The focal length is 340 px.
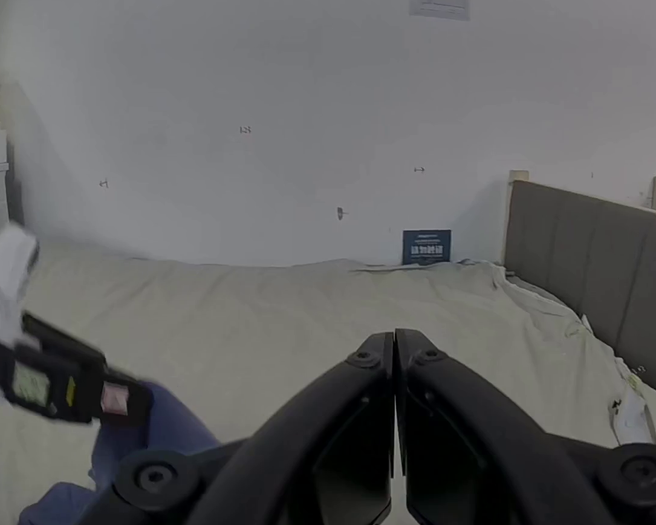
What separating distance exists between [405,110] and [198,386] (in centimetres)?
99.3

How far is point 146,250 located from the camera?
4.213ft

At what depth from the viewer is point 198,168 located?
1167mm

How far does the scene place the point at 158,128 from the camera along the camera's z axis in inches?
44.59

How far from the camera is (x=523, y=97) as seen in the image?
98.4 cm

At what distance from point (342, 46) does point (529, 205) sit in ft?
2.637

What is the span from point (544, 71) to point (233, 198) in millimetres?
1243

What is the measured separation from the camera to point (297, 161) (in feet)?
3.712

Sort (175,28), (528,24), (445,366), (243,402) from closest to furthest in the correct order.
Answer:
(445,366)
(243,402)
(528,24)
(175,28)

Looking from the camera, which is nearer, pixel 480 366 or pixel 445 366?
pixel 445 366

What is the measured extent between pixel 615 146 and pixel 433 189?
831mm

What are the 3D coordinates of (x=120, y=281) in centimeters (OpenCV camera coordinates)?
(-64.9, 9.0, 97.7)

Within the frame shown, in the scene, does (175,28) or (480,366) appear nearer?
(480,366)

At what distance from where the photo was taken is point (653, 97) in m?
0.895

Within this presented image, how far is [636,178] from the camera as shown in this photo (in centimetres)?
103.5

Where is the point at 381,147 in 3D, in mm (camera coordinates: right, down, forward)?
(173, -384, 1094)

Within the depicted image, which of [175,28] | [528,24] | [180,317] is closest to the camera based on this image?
[180,317]

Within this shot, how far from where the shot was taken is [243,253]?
1.249m

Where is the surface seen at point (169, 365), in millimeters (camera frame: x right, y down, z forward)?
(-309, 207, 623)

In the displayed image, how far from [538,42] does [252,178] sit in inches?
46.19

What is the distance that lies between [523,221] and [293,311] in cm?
71.2

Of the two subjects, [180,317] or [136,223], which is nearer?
[180,317]

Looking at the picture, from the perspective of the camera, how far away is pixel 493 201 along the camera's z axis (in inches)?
44.16
